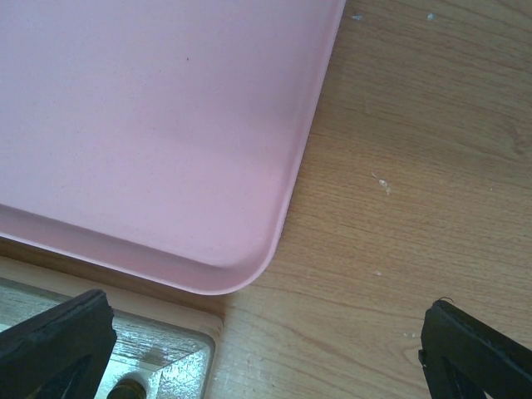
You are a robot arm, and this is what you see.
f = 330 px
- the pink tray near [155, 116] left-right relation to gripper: Left.
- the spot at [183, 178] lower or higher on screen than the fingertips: Higher.
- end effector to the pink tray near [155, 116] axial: 9.8 cm.
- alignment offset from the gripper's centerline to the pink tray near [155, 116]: Left: 6.0 cm and up: 3.7 cm.
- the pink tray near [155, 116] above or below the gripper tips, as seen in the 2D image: Above.
